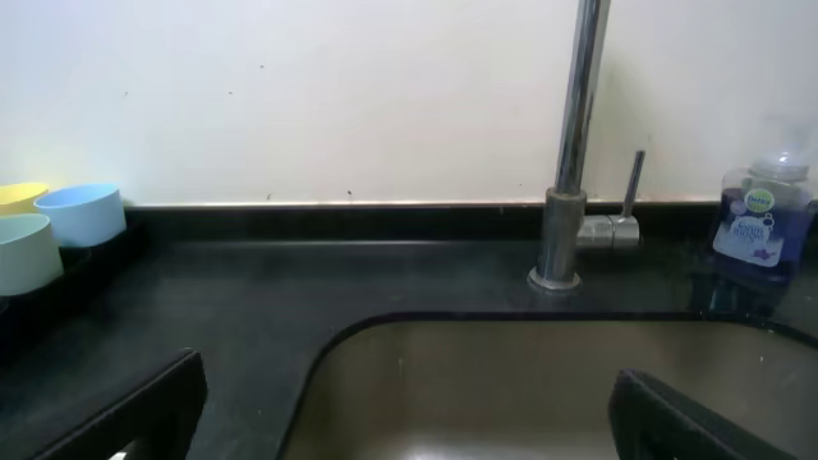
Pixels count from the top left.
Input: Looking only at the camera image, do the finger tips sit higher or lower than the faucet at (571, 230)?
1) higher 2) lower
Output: 2
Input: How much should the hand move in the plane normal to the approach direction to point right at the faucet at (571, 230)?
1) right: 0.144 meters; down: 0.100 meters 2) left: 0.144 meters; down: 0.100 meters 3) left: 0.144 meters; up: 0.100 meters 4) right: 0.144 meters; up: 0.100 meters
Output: 1
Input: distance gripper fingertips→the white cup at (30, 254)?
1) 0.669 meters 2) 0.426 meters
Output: 2
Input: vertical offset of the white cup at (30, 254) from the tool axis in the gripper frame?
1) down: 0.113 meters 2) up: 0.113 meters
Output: 1
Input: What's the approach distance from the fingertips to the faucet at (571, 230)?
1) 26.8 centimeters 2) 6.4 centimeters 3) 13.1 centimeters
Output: 1
